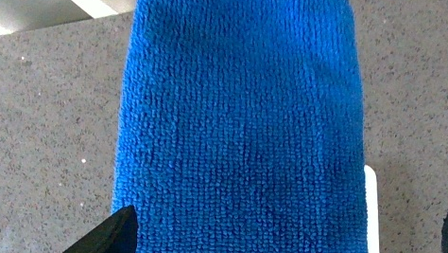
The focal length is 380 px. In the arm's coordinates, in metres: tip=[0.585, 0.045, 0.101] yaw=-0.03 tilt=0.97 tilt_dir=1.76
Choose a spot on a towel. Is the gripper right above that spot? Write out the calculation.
Towel: at (241, 146)
Where the gripper would land: (299, 239)
Offset right in the picture ~ -0.018 m
Offset up in the picture ~ 0.032 m
Picture right, in the arm's axes = (cos(yaw), sin(yaw)) = (cos(-0.03), sin(-0.03)) = (1.000, -0.030)
Picture up, in the arm's axes = (-sin(yaw), cos(yaw)) = (0.030, 1.000)
Move = offset right * picture right + offset up * picture up = -0.018 * (1.000, -0.030) + 0.032 * (0.030, 1.000) = (-0.017, 0.033) m
Target = tip + move = (0.585, 0.045) + (-0.017, 0.033) = (0.568, 0.078) m
Distance to move = sqrt((-0.017)**2 + 0.033**2) = 0.037 m
Lined up (within 0.02 m)? 0.037 >= 0.02, so no
